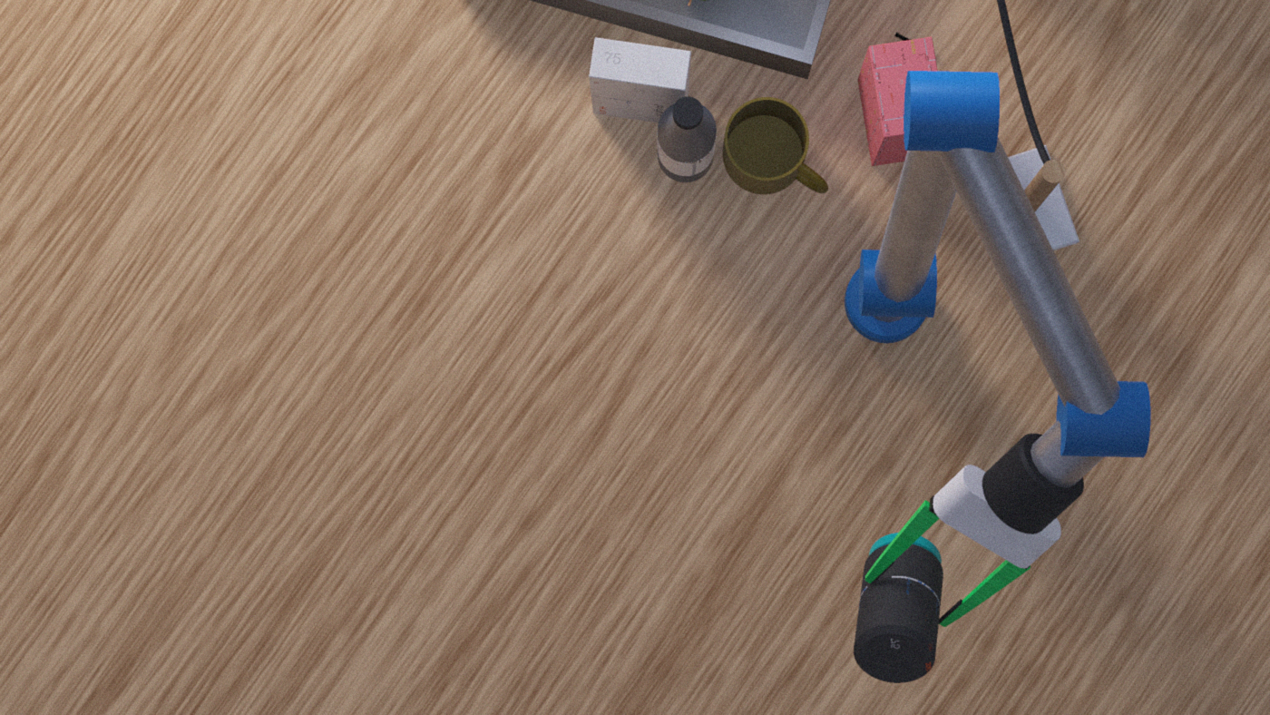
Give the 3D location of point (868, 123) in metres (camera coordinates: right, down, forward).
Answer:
(0.245, -0.245, 2.928)

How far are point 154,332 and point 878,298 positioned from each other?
771 mm

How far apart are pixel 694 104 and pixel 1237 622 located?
2.601 feet

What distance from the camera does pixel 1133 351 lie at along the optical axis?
293.8cm

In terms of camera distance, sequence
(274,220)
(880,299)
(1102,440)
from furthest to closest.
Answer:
1. (274,220)
2. (880,299)
3. (1102,440)

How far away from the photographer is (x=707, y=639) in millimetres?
2907

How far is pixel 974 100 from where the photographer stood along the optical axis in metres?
2.276

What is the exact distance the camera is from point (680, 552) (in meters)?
2.918

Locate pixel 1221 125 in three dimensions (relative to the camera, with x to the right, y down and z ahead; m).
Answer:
(0.624, -0.247, 2.964)

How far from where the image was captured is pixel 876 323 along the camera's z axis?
2.908m

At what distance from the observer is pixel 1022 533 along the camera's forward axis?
2.537 m

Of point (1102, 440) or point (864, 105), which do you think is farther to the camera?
point (864, 105)

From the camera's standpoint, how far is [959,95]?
2.276 meters

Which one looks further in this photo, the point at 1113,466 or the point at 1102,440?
the point at 1113,466

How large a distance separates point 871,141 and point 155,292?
2.536 feet

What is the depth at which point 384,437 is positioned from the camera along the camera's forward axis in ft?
9.624

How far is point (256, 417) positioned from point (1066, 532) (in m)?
0.859

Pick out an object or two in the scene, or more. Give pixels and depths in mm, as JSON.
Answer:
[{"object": "box", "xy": [637, 79], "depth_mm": 2786}, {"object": "mug", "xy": [768, 148], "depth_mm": 2961}]
